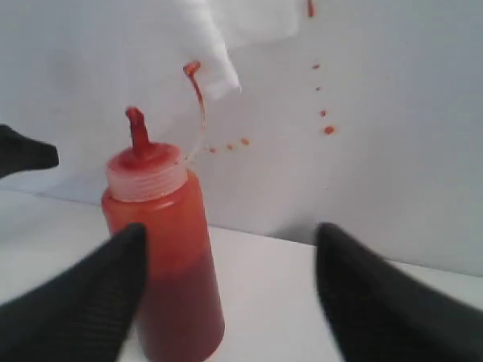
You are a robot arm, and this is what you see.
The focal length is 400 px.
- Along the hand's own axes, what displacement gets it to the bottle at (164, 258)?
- left by 4.1 centimeters, then down by 8.4 centimeters, then forward by 13.2 centimeters
